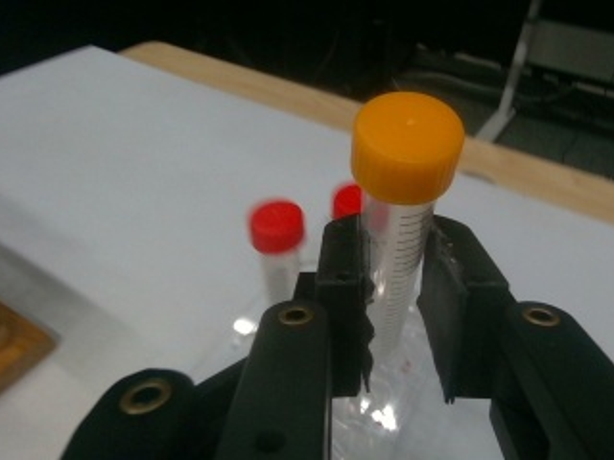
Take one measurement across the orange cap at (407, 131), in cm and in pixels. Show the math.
True size ≈ 2.2 cm
Opposite edges: (407, 92), (407, 204)
Size in pixels = 204 - 92 = 112 px
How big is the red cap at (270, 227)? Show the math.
True size ≈ 1.9 cm
Opposite edges: (250, 231), (303, 222)
Size in pixels = √((303 - 250)² + (231 - 222)²) = 54 px
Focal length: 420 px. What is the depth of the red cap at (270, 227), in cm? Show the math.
Depth = focal length × true size / size in pixels = 420 × 1.9 / 54 = 14.8 cm
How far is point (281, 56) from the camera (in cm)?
151.3
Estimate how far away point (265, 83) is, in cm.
55.3
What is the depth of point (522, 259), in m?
0.312
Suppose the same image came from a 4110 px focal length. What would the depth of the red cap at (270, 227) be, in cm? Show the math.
Depth = focal length × true size / size in pixels = 4110 × 1.9 / 54 = 144.6 cm
